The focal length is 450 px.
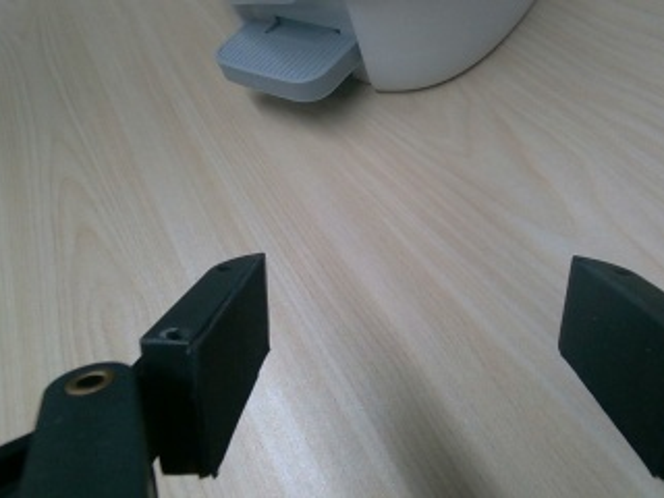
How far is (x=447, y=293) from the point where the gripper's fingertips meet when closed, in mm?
55

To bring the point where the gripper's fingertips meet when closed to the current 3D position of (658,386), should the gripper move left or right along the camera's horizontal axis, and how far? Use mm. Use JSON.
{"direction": "right", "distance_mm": 33}

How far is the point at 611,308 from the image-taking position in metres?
0.080

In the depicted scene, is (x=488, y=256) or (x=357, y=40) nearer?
(x=488, y=256)

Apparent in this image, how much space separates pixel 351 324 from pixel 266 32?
0.491ft

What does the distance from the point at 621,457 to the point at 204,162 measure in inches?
8.18

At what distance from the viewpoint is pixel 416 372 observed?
149 mm

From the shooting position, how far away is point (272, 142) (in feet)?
0.737

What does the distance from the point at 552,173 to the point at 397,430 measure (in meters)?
0.116

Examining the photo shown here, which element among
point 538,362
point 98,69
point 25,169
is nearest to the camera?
point 538,362

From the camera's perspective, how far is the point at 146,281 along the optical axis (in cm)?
20.0

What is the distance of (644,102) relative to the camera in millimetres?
180

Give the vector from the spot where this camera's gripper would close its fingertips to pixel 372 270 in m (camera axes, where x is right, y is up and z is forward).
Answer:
(-0.003, -0.002, 0.062)

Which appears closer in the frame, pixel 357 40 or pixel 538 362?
pixel 538 362

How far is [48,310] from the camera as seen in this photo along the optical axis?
0.674ft

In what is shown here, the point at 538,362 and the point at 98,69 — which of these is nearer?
the point at 538,362

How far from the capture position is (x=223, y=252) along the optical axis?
7.75 inches

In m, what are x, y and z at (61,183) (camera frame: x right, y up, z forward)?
(-0.142, 0.035, 0.250)

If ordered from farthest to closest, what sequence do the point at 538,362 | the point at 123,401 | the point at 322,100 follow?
1. the point at 322,100
2. the point at 538,362
3. the point at 123,401

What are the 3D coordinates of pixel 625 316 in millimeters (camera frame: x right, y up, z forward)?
(52, -12, 75)

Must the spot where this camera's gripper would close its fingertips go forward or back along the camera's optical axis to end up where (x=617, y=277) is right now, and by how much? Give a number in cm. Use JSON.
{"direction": "back", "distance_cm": 3.0}

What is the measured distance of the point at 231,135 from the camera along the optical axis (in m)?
0.235

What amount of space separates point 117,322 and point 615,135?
21.8 centimetres

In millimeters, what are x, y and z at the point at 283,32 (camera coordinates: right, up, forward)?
(-23, 104, 219)

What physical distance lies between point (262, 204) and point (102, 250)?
0.255ft

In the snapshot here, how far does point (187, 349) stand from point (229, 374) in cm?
1.5

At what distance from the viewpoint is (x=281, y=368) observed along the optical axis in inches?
6.39
